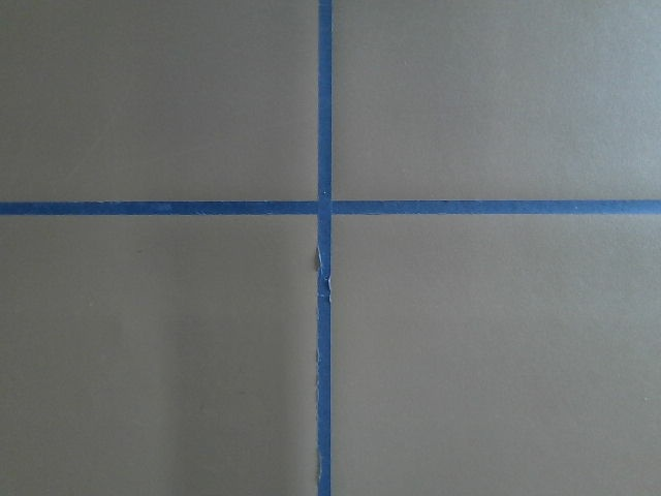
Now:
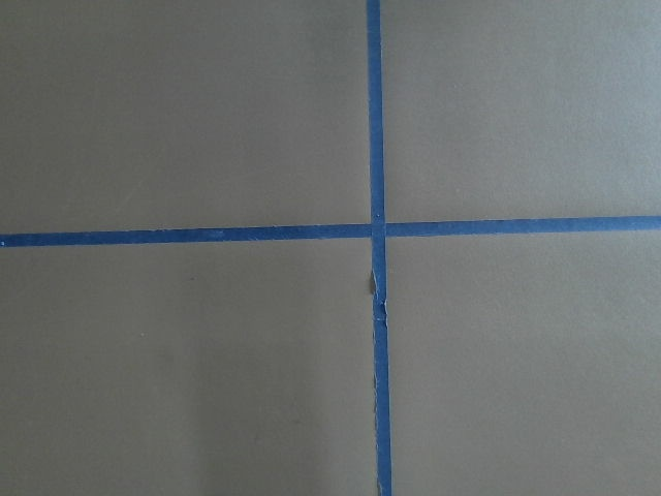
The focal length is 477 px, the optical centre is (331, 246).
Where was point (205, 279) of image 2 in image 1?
[152, 252]
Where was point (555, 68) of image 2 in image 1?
[506, 48]
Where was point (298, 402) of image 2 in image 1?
[243, 374]
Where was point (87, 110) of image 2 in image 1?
[35, 78]
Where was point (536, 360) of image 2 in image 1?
[474, 338]
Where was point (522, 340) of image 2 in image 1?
[461, 319]
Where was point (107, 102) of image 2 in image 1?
[56, 71]
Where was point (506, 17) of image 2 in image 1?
out of view
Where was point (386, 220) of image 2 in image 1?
[333, 198]
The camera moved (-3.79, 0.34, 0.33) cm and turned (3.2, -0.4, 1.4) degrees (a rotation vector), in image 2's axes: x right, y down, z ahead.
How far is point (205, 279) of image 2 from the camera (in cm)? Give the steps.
Match in image 1: (152, 252)
Lens distortion: small
Corrected for the turn = (152, 252) rotated by (-3.2, 0.4, -1.4) degrees = (156, 283)
Shift in x = 156 - 205 = -49 px
Pixels from centre = 156 - 331 = -175 px
Depth = (focal length * move right - pixels from centre * move ahead) / shift = (477 * (-3.79) - (-175) * 0.33) / (-49) = (-1807.83 - (-57.75)) / (-49) = -1750.08 / (-49) = 35.7 cm
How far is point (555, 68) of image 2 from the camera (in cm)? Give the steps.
Match in image 1: (506, 48)
Lens distortion: small
Corrected for the turn = (506, 48) rotated by (-3.2, 0.4, -1.4) degrees = (502, 74)
Shift in x = 502 - 555 = -53 px
Pixels from centre = 502 - 331 = 171 px
Depth = (focal length * move right - pixels from centre * move ahead) / shift = (477 * (-3.79) - 171 * 0.33) / (-53) = (-1807.83 - 56.43) / (-53) = -1864.26 / (-53) = 35.2 cm
